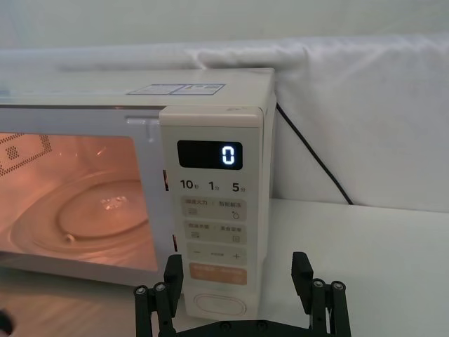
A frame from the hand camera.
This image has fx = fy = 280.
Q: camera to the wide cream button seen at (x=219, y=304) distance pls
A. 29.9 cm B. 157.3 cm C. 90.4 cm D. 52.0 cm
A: A
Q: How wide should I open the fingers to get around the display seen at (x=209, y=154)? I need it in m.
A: 0.023 m.
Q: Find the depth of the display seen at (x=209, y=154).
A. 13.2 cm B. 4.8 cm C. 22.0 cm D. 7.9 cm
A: C
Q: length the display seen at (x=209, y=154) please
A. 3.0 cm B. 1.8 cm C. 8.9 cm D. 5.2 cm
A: D
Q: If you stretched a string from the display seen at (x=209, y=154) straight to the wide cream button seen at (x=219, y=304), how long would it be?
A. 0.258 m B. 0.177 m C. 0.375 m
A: B
